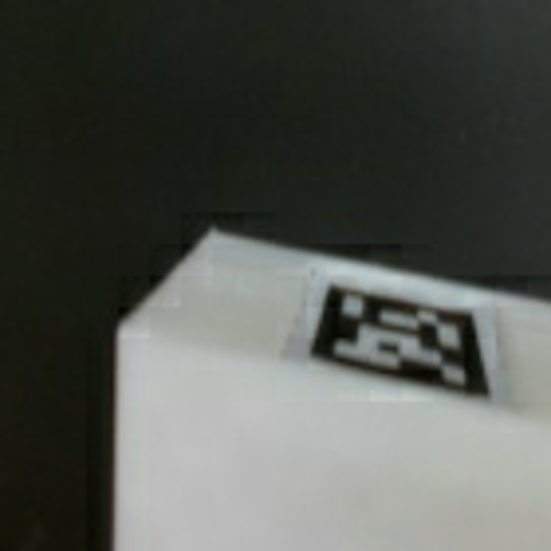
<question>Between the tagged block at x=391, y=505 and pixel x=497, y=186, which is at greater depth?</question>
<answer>Farther: pixel x=497, y=186</answer>
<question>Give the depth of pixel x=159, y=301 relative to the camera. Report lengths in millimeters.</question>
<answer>76 mm from the camera.</answer>
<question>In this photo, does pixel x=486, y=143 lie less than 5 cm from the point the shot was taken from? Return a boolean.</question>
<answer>False</answer>
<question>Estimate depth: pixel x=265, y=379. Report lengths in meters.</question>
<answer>About 0.066 m.</answer>
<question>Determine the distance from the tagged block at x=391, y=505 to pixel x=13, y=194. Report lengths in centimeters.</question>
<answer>I get 6.7 cm.</answer>
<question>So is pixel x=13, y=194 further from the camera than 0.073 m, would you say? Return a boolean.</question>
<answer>True</answer>
